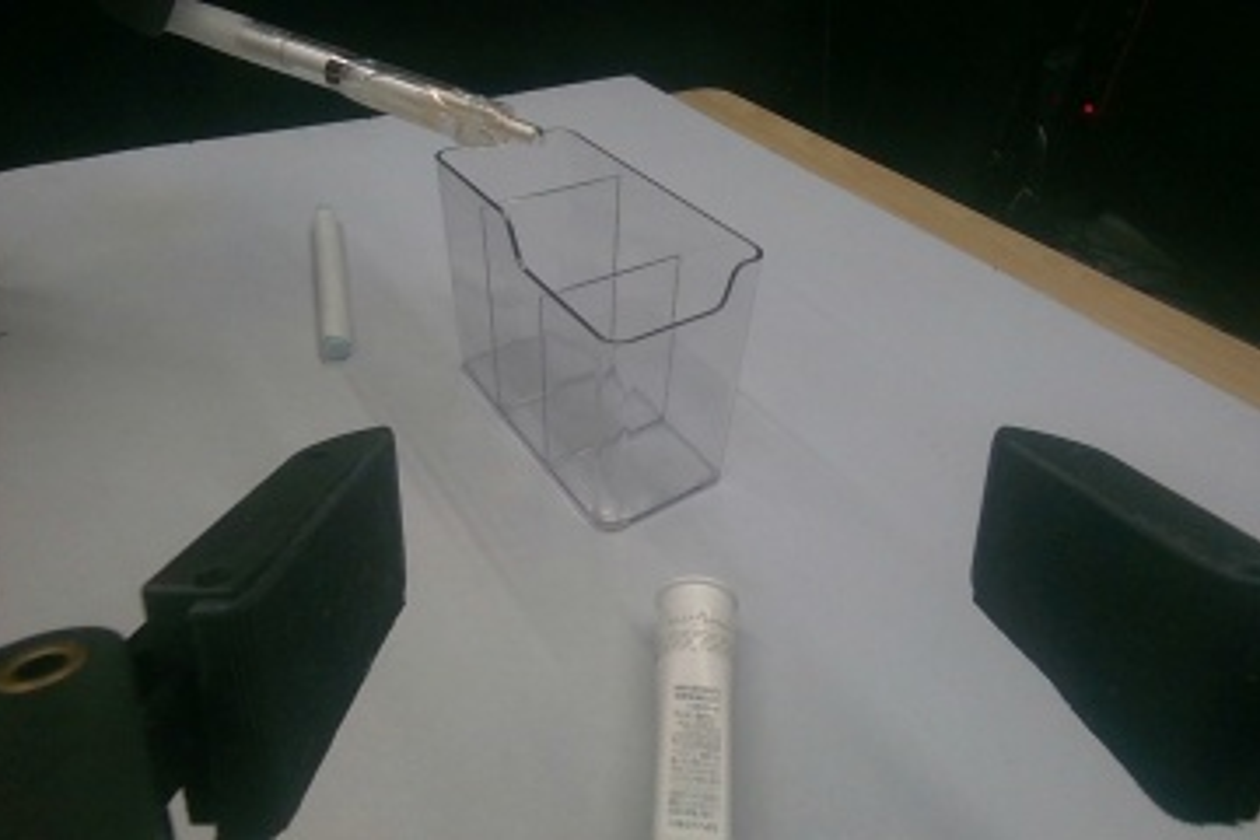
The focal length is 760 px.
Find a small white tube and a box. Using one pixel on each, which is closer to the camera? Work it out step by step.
Small white tube: pixel (698, 603), depth ≈ 23.2 cm
Box: pixel (607, 278), depth ≈ 26.8 cm
Compare the depths: 23.2 < 26.8
Answer: small white tube
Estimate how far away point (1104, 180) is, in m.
1.849
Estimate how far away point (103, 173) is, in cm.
50.1
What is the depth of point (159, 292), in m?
0.397
